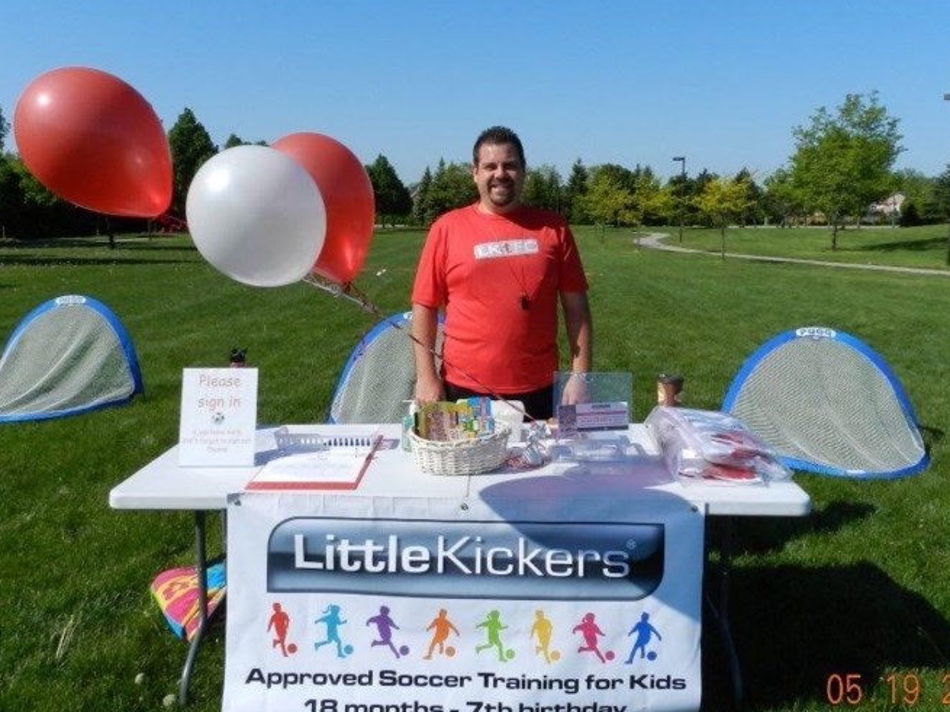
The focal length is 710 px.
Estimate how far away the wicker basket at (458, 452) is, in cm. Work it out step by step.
Endpoints: (409, 453), (508, 451)
True size ~ 35.2 cm
Size in the image = sqrt((508 - 409)**2 + (453 - 451)**2) = 99 px
Depth = focal length * true size / size in the image = 710 * 35.2 / 99 = 252.4 cm
